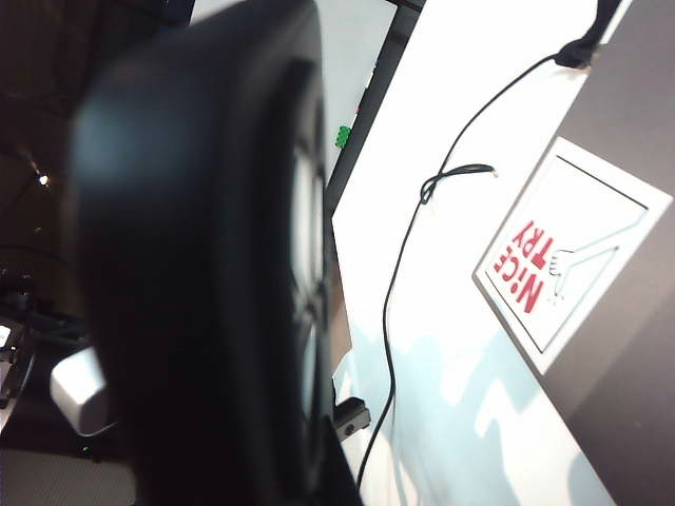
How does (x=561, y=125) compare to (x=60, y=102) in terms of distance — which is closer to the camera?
(x=561, y=125)

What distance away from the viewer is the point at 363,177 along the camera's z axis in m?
0.751

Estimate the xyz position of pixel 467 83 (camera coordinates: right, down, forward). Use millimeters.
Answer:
(120, -162, 466)

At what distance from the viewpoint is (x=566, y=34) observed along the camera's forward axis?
0.328 metres

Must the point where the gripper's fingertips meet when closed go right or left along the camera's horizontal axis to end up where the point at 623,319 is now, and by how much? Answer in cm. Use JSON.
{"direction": "right", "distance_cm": 11.6}

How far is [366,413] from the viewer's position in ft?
0.863

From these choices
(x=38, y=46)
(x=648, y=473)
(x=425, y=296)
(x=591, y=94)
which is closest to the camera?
(x=648, y=473)

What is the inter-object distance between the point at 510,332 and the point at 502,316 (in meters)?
0.013

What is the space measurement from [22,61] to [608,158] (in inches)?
182.83

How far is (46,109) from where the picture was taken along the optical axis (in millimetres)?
3889

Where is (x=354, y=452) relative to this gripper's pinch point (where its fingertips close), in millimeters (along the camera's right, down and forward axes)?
(19, 146, 343)

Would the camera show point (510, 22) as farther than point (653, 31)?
Yes

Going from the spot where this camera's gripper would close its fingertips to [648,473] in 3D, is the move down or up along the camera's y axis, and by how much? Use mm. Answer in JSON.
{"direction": "down", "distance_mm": 35}

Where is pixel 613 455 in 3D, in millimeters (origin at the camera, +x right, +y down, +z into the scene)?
(95, 72, 170)

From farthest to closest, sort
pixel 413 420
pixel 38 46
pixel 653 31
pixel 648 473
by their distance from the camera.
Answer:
pixel 38 46
pixel 413 420
pixel 653 31
pixel 648 473

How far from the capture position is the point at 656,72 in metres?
0.207

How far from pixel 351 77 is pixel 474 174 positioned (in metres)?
2.371

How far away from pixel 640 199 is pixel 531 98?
17.5cm

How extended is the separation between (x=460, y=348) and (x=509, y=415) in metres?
0.073

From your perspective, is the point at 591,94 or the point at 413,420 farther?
the point at 413,420

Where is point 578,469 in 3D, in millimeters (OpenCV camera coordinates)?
(100, 93, 205)

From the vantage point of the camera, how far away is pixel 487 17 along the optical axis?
47.1 centimetres

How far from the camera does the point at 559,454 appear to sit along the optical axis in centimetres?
21.8

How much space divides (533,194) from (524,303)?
63 millimetres

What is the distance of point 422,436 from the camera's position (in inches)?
13.26

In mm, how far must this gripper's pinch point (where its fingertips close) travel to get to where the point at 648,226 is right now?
163

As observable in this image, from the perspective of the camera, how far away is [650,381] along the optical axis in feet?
0.543
